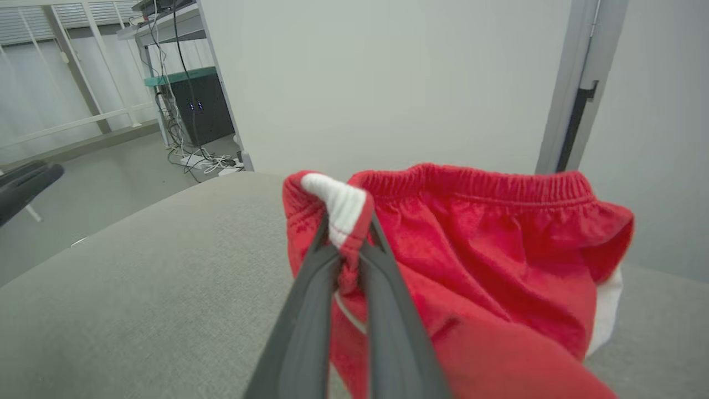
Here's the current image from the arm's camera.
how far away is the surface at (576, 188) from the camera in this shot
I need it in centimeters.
approx. 16.0 cm
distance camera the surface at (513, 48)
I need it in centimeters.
approx. 46.7 cm
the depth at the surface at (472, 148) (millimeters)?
approx. 581 mm
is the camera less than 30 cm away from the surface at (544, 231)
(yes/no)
yes
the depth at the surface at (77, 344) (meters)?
approx. 0.248 m
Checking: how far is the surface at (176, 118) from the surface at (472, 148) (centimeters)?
approx. 177.1 cm
